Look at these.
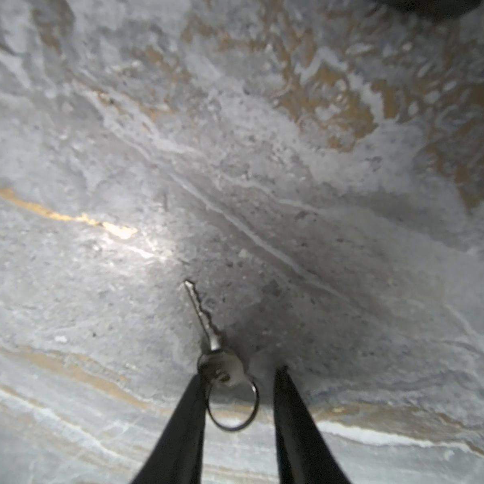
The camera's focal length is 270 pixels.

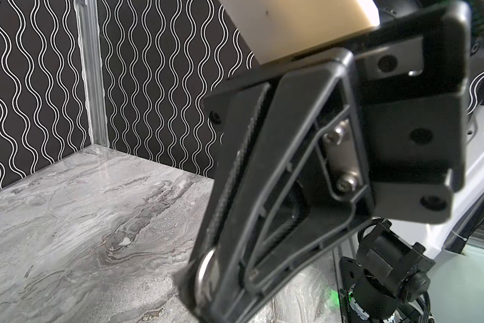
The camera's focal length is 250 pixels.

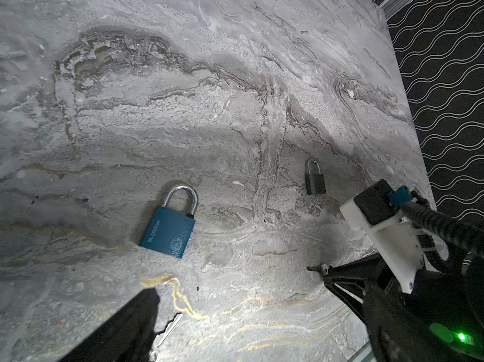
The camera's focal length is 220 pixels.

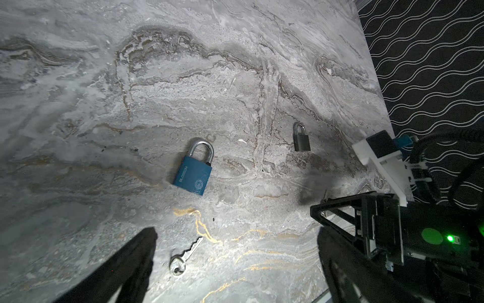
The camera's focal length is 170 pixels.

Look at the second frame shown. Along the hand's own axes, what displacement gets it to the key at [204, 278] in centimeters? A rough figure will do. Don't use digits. One centimetre to the left; three centimetres up; one centimetre back
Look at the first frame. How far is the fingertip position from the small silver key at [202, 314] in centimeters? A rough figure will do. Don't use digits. Three centimetres
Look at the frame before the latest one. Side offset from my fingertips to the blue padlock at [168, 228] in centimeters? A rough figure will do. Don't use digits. Eight centimetres to the left
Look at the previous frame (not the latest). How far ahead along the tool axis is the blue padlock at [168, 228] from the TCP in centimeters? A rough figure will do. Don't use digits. Nine centimetres
